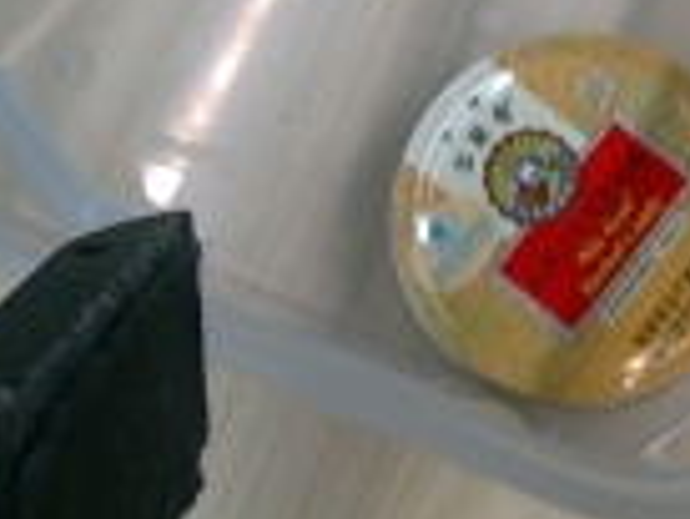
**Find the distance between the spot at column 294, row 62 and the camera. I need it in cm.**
23.7

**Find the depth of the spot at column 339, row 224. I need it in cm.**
23.3

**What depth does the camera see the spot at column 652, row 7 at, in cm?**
22.9

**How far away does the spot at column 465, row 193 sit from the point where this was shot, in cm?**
20.4

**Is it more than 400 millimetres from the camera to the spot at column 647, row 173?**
no

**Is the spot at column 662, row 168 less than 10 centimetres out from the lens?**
no

